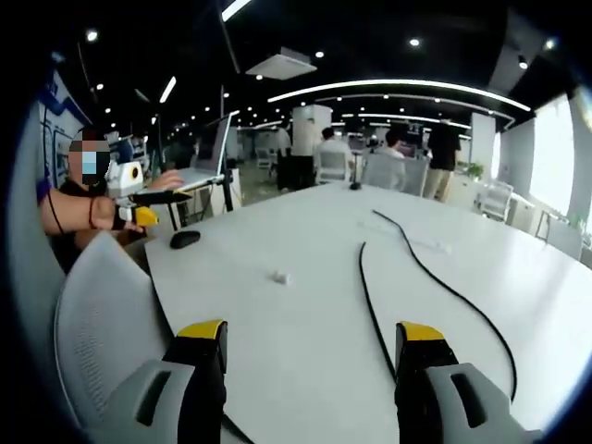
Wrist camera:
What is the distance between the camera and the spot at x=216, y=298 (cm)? 31.1 centimeters
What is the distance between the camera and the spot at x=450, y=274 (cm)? 35.2 centimeters
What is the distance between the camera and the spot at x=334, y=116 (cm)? 475.7 centimeters
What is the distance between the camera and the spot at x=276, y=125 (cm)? 471.3 centimeters
